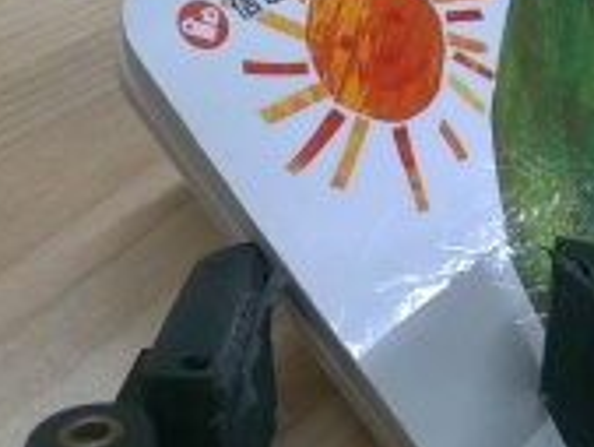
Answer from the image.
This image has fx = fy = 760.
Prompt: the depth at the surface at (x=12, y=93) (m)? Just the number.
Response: 0.147

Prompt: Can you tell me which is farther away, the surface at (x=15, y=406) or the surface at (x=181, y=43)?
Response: surface at (x=15, y=406)

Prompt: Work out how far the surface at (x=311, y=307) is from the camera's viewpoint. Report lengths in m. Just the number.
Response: 0.096

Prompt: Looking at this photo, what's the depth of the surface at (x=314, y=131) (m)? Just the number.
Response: 0.103

